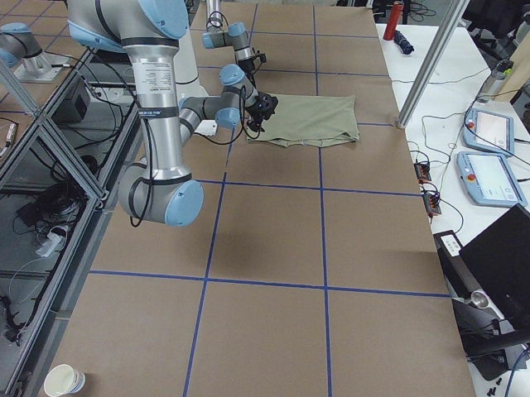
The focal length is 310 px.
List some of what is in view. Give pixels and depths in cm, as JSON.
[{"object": "red cylinder bottle", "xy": [395, 12], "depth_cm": 195.4}, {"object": "aluminium frame post", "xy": [455, 12], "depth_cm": 101.2}, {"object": "black laptop", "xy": [498, 258], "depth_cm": 87.5}]
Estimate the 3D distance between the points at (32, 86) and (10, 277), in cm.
108.7
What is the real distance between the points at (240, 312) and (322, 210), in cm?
48.1
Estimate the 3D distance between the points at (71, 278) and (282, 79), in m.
1.73
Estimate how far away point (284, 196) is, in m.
1.22
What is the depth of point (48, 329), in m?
1.71
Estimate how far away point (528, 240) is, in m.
0.77
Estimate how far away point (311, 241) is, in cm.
109.9
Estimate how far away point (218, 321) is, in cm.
94.7
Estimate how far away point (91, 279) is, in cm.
101.7
